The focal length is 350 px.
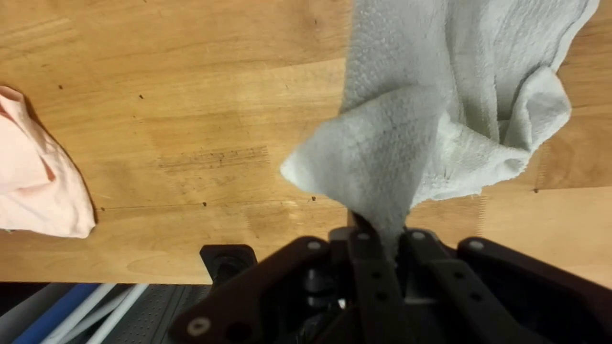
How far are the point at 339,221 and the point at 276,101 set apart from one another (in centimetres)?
16.3

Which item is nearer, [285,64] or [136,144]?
[285,64]

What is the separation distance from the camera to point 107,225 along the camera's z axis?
1.630 ft

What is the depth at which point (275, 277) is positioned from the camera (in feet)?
0.34

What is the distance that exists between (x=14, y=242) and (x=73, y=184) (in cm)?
23.9

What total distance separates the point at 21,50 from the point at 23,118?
7.4 centimetres

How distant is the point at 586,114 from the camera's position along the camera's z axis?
0.972 feet

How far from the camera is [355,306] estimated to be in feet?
0.29

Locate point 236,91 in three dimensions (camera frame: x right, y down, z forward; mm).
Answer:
(-69, -81, 343)

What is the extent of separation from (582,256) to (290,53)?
37.6 centimetres

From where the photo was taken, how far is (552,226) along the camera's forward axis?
366 millimetres

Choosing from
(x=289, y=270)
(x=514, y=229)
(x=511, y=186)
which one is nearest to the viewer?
(x=289, y=270)

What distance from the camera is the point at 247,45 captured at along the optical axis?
31.5 cm

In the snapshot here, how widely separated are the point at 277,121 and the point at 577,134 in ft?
0.89

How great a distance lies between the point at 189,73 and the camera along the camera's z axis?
0.34m

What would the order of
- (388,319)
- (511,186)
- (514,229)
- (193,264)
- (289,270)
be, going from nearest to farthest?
(388,319) < (289,270) < (511,186) < (514,229) < (193,264)

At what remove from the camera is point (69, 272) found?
0.59 m

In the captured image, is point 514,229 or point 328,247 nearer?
point 328,247

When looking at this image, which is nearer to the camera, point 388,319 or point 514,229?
point 388,319

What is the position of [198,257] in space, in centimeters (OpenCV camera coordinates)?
(-15.6, 12.0, 50.3)

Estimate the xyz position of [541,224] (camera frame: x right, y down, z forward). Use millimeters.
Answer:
(245, 53, 367)

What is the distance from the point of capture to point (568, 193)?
0.34m

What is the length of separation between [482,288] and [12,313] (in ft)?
3.01
